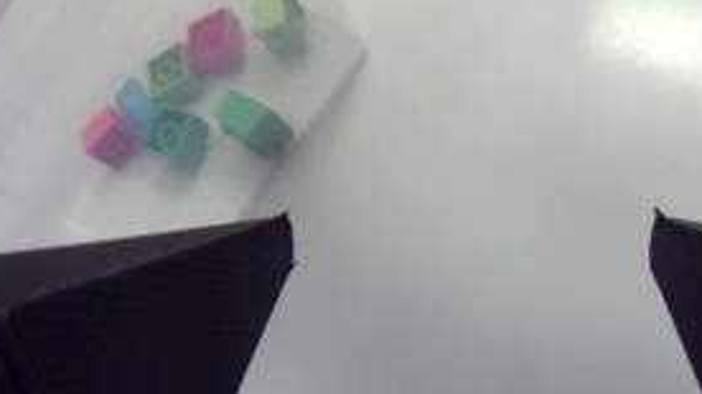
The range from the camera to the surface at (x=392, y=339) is 0.271 m.
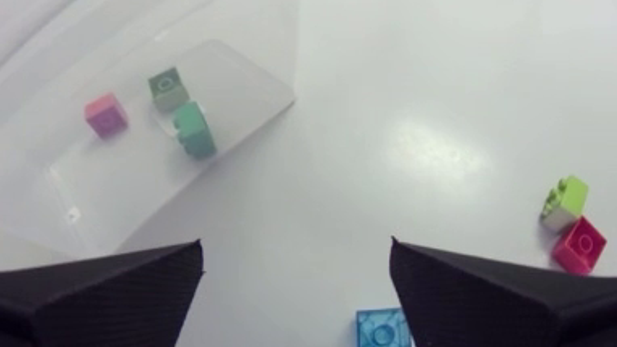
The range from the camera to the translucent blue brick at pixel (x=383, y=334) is 0.198 m.
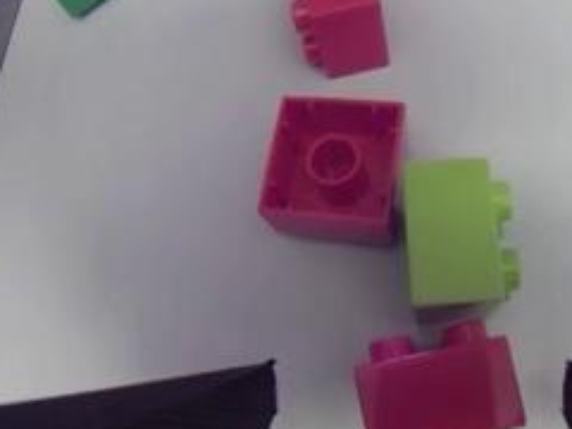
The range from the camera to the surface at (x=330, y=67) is 0.157 m.
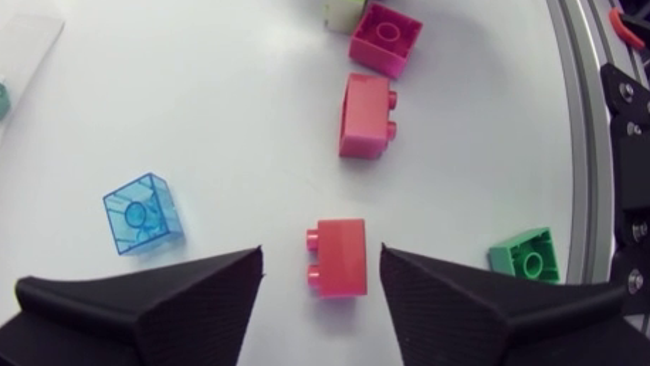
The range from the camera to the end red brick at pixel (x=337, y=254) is 0.127 m.
